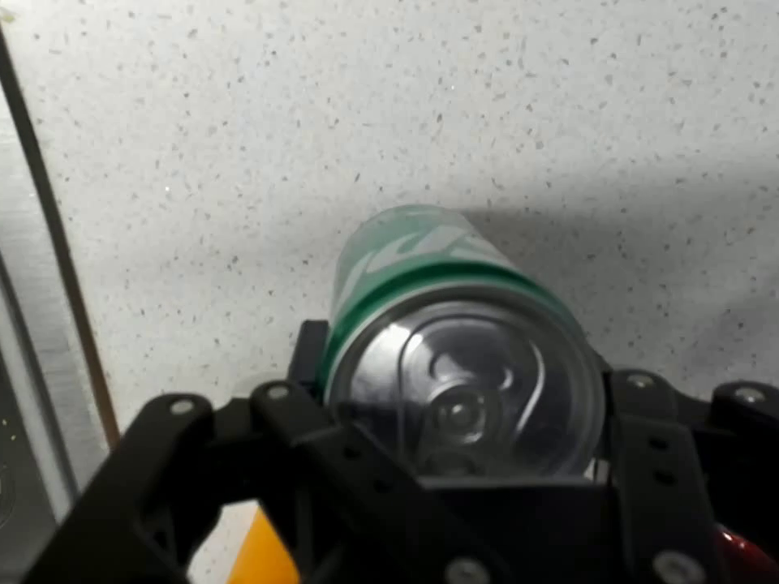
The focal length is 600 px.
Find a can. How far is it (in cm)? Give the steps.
Position in the image: (461, 370)
Edges: (328, 340), (587, 340)
Size in pixels = 587 - 328 = 259 px
Actual size ≈ 5.3 cm
Depth = focal length × actual size / size in pixels = 600 × 5.3 / 259 = 12.3 cm
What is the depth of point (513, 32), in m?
0.227
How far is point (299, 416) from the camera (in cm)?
11.5
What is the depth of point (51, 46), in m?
0.239
